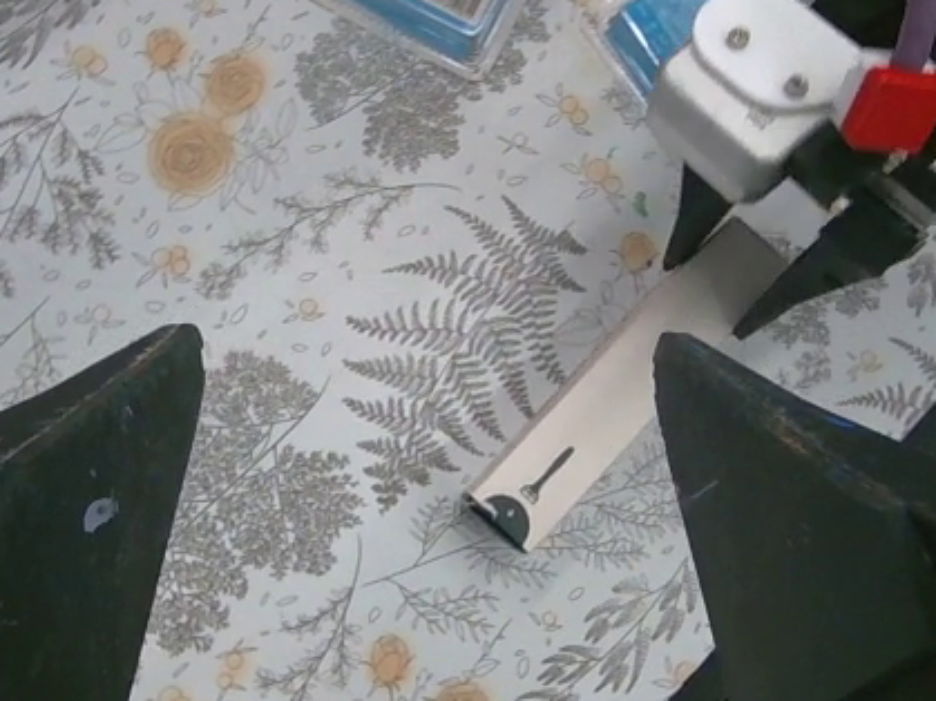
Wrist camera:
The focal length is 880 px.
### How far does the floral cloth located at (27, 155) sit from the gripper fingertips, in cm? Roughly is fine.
The floral cloth located at (27, 155) is 33 centimetres away.

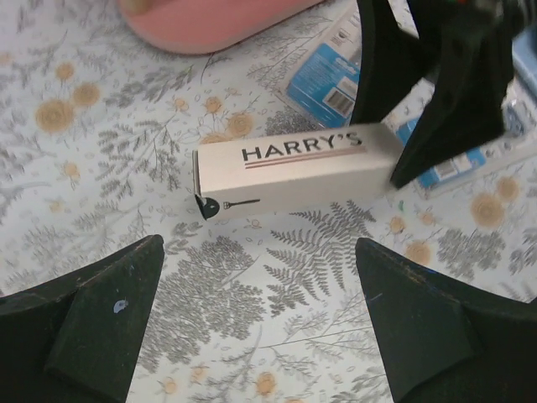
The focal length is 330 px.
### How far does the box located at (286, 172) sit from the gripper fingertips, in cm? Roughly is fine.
The box located at (286, 172) is 10 centimetres away.

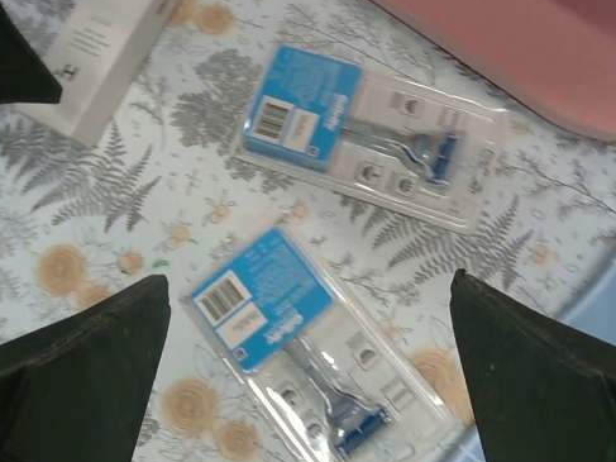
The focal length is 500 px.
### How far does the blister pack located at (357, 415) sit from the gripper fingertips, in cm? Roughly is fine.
The blister pack located at (357, 415) is 23 centimetres away.

